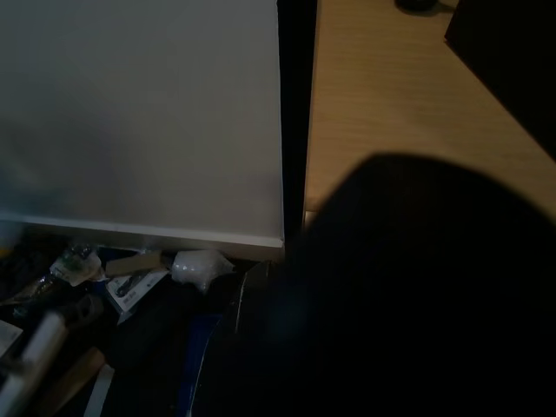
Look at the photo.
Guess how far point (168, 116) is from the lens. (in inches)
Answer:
16.0 inches
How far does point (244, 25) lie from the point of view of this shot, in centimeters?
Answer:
30.3 centimeters
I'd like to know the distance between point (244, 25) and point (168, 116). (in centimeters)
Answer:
15.1 centimeters
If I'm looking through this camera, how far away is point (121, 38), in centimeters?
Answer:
32.7 centimeters
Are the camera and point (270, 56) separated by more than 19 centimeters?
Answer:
yes
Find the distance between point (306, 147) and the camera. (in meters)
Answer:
0.412 meters
